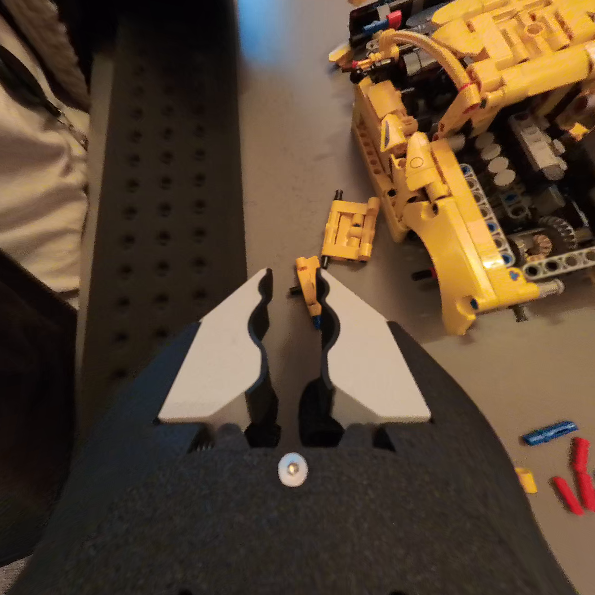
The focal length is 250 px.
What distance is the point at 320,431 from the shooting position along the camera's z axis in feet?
0.479

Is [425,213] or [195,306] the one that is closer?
[425,213]

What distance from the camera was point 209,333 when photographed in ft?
0.293

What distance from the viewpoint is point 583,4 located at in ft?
0.344

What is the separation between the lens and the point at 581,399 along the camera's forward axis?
0.131m

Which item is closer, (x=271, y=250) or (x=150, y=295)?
(x=150, y=295)

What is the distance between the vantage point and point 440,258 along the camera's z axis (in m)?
0.117

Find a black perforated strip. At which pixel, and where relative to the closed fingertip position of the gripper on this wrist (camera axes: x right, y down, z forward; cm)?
(167, 193), offset (-8.9, -5.7, 2.1)

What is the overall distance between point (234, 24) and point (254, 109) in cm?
10.0

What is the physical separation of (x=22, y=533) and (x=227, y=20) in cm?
41.1

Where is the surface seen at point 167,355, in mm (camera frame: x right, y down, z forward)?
(-42, 19, 80)

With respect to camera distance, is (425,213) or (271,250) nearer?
(425,213)

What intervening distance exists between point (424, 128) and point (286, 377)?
0.537 ft

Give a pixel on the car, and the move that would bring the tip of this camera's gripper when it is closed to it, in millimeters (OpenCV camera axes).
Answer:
(467, 167), offset (84, -49, -29)

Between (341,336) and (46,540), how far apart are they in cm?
8.0

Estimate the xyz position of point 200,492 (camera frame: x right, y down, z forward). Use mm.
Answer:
(-18, 36, 46)

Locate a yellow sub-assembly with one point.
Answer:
(351,231)

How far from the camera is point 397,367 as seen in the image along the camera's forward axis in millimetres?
76

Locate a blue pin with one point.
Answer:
(317,322)

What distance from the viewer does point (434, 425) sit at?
2.41 inches

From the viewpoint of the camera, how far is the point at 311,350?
0.518 feet
